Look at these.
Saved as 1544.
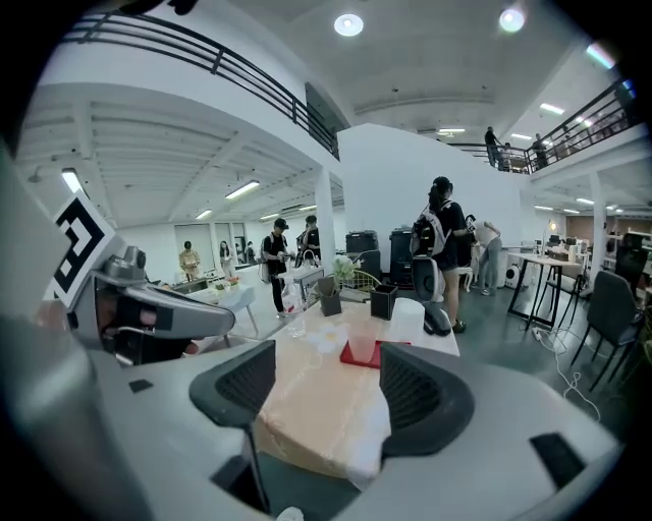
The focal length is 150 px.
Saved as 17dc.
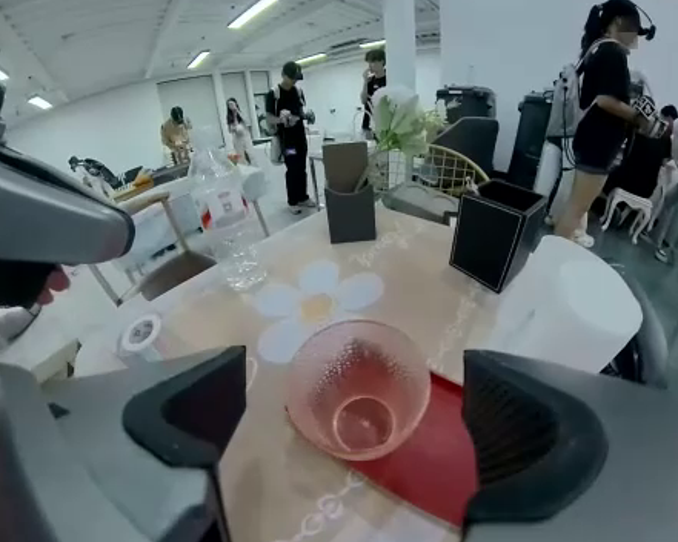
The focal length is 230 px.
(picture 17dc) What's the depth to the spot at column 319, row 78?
Depth: 3.97m.
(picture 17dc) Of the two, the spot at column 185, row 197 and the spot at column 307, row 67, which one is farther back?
It's the spot at column 307, row 67.
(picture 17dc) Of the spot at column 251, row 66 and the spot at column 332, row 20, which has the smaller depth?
That would be the spot at column 332, row 20.
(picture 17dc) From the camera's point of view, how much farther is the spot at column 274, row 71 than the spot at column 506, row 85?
2.37m.
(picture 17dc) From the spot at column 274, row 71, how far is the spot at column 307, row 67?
~0.73m
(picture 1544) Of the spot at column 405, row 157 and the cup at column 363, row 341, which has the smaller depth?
The cup at column 363, row 341 is closer.
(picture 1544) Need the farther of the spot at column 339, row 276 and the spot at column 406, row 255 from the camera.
The farther one is the spot at column 406, row 255.
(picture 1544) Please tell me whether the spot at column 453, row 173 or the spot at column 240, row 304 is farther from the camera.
The farther one is the spot at column 453, row 173.
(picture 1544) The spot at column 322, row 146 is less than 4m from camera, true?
yes
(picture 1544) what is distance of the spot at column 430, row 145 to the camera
The spot at column 430, row 145 sits about 2.26m away.
